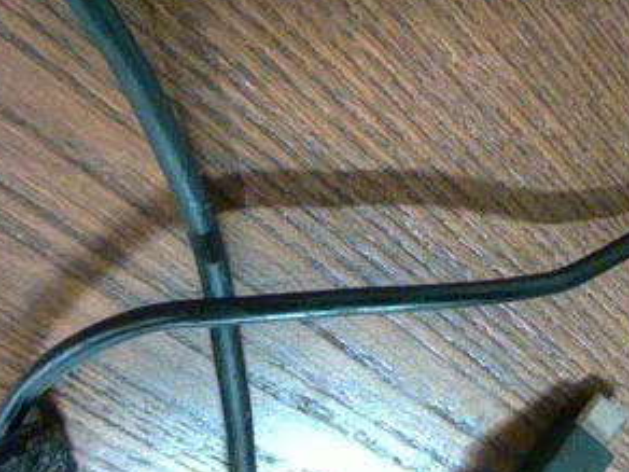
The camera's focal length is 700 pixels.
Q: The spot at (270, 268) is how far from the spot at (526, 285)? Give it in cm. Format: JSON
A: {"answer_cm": 4.0}
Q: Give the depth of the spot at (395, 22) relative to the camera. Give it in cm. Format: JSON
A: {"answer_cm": 9.2}
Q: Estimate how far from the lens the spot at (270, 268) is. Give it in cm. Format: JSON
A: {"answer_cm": 10.1}
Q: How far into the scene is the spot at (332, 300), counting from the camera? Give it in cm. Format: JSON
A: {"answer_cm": 10.2}
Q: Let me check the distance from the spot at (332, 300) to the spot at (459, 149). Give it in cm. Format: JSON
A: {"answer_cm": 2.8}
